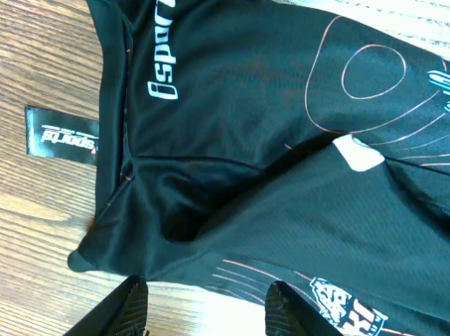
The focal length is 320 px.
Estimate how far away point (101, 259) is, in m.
0.219
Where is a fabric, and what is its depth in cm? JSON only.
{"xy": [310, 155], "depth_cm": 16.8}
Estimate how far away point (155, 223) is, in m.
0.199
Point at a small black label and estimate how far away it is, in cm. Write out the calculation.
Location: (63, 134)
Edge pixels: (27, 130), (98, 141)
Apparent span = √((98 − 27)² + (141 − 130)²) = 72 px
Physical span ≈ 4.4 cm
Depth = focal length × physical span / apparent span = 320 × 4.4 / 72 = 19.6 cm
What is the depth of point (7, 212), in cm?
22.6
